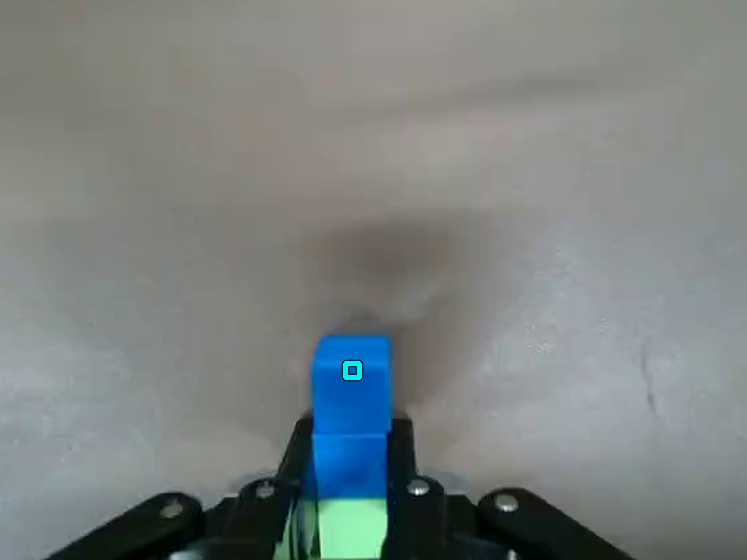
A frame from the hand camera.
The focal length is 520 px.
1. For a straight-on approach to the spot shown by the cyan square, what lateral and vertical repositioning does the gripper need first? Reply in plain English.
That's 0.0 cm left and 2.8 cm up.
